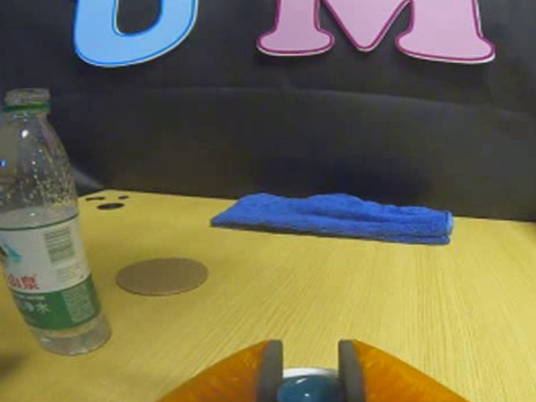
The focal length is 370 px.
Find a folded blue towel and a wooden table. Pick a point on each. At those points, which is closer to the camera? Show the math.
Folded blue towel: pixel (337, 218), depth ≈ 58.3 cm
Wooden table: pixel (514, 330), depth ≈ 28.1 cm
Depths: 28.1 < 58.3
Closer: wooden table
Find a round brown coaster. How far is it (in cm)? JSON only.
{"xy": [162, 276], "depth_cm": 39.1}
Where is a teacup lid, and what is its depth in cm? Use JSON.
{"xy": [309, 399], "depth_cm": 10.0}
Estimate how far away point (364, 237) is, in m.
0.548
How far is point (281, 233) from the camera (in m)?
0.560
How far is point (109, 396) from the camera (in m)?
0.191
